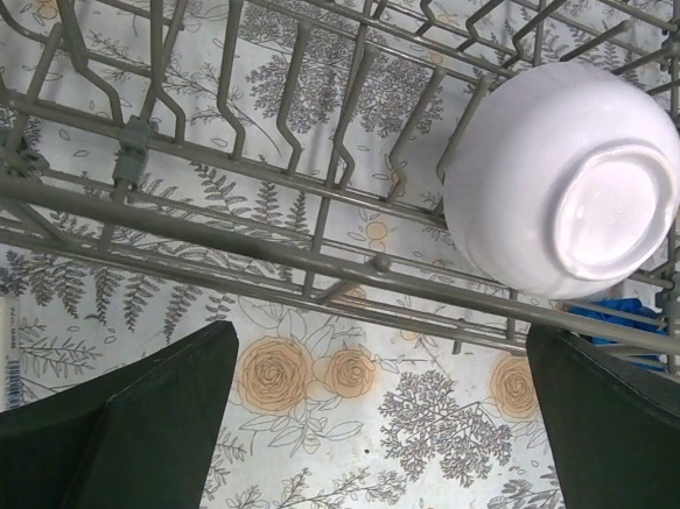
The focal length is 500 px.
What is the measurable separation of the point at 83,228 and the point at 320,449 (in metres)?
0.163

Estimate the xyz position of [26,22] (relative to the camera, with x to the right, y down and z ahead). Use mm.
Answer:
(-159, -118, 274)

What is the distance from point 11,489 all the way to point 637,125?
0.210 metres

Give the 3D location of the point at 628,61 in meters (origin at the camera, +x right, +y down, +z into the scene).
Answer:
(0.221, -0.149, 0.364)

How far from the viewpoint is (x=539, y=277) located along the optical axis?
0.198 meters

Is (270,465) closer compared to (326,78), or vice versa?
(270,465)

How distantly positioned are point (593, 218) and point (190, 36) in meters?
0.236

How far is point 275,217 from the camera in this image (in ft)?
0.928

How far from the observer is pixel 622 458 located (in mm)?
85

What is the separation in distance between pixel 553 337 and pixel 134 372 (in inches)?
3.83

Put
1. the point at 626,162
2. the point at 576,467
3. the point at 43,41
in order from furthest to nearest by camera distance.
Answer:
the point at 43,41 > the point at 626,162 > the point at 576,467

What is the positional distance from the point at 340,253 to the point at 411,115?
3.84 inches

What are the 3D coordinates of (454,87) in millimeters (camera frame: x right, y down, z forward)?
(76, -110, 325)

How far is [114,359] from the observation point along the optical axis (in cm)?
25.2

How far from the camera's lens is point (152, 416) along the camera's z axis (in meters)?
0.100

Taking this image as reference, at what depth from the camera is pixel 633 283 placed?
325 millimetres

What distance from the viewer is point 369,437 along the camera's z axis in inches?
10.64

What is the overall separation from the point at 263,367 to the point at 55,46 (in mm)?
194

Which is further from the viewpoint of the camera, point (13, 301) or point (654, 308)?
point (654, 308)

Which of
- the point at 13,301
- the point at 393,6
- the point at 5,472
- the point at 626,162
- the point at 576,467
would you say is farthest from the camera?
the point at 393,6

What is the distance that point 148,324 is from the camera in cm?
25.8

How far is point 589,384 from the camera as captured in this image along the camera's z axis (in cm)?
10.0

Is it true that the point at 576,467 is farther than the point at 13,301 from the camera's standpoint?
No
